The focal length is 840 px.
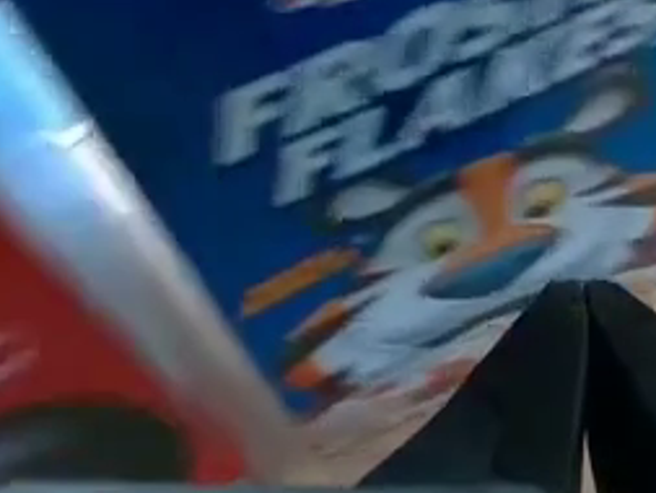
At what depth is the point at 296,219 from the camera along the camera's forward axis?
3.49 inches

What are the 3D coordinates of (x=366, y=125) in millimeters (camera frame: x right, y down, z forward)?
(4, -12, 81)

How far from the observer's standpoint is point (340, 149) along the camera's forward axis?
83 mm

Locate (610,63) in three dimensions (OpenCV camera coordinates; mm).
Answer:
(30, -20, 86)

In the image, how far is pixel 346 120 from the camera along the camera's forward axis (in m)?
0.080

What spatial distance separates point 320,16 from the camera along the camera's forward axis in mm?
69

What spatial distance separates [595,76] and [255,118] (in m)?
0.037

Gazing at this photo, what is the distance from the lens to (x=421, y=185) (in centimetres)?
9.2

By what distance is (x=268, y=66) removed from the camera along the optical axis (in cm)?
7.2

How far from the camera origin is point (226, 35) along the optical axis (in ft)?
0.223

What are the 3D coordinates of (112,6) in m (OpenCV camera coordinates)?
(-0.015, -0.017, 0.063)

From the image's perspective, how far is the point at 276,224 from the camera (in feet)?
0.290

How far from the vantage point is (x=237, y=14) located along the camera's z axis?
0.219ft
